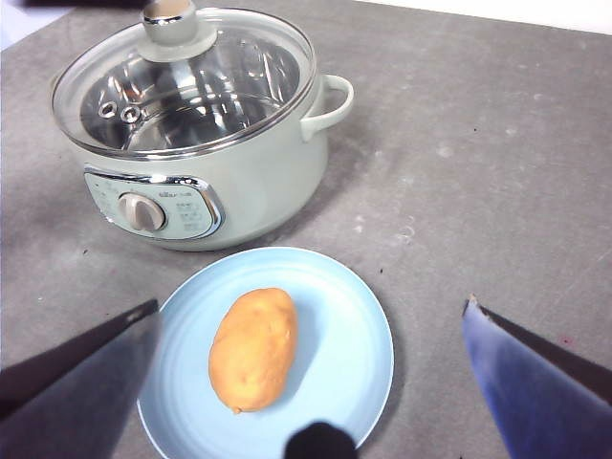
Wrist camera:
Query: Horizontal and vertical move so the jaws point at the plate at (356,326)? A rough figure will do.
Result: 4 centimetres to the right, 14 centimetres down
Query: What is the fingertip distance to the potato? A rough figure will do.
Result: 19 centimetres
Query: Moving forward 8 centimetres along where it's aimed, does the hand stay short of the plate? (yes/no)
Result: yes
